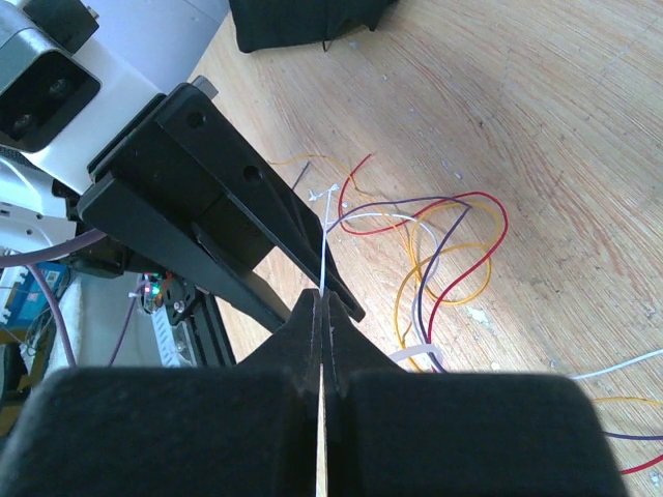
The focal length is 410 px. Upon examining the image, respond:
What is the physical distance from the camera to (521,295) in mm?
265

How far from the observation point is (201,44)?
2.247 feet

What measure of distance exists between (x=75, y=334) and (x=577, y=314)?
2.690 ft

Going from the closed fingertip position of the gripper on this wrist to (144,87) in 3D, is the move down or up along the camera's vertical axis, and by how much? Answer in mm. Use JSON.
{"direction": "up", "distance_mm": 88}

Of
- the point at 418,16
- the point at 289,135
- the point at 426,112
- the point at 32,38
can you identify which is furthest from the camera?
the point at 289,135

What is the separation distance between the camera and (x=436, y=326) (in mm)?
300

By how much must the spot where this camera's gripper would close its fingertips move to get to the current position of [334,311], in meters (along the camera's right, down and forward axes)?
(0.006, 0.000, -0.031)

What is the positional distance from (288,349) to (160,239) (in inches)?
4.34

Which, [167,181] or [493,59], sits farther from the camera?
[493,59]

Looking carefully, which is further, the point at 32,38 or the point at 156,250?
the point at 156,250

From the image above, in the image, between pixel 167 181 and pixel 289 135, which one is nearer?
pixel 167 181

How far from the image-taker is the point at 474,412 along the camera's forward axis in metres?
0.031

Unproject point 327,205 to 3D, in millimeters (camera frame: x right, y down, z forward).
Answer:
(-6, -44, 396)

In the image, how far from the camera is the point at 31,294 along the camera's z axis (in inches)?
34.29

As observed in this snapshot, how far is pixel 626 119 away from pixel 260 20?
40.8 cm

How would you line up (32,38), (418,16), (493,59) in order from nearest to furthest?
(32,38) → (493,59) → (418,16)

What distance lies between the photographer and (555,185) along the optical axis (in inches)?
10.37

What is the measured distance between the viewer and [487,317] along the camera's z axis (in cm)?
27.7

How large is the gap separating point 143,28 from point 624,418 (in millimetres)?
760

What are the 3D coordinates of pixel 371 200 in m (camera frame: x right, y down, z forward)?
(0.033, -0.045, 0.364)

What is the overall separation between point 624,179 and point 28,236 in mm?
506

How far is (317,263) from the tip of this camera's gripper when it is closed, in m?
0.038

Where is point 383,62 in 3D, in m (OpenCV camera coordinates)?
(0.047, -0.179, 0.384)

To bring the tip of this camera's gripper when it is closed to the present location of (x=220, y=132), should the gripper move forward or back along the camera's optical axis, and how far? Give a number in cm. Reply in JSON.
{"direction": "forward", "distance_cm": 2.6}

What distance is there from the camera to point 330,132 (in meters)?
0.415

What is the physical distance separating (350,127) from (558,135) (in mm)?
191

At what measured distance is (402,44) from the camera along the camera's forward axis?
37.3cm
